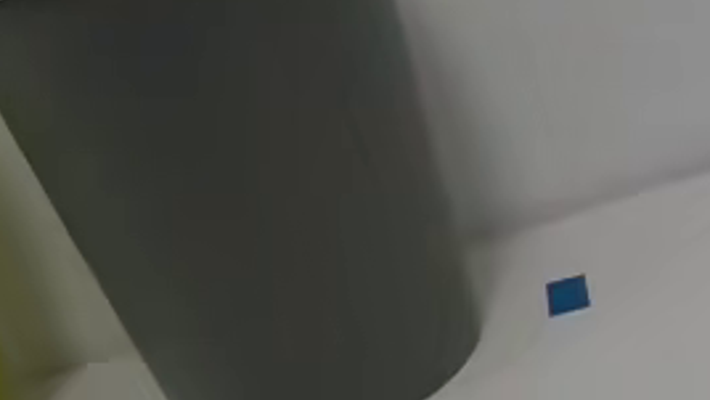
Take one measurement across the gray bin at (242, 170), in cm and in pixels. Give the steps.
Physical size ~ 16.4 cm
Edge pixels: (76, 244), (419, 96)
Apparent size = sqrt((419 - 76)**2 + (244 - 96)**2) = 374 px
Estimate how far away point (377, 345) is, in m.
0.440
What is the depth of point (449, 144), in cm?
58.6
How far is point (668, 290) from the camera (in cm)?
45.7
